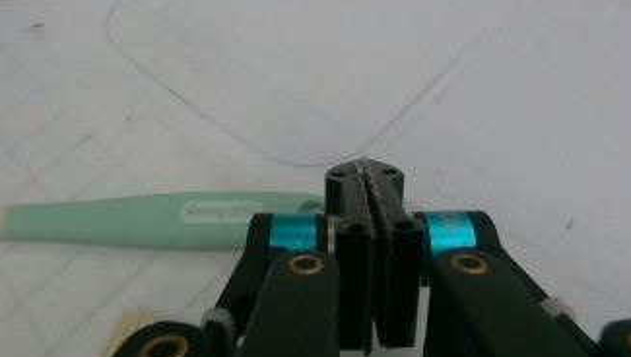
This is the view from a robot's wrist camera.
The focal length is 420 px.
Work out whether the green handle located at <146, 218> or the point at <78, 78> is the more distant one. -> The point at <78, 78>
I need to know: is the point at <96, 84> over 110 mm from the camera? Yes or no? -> Yes
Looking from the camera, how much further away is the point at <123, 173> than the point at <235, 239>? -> 37 mm
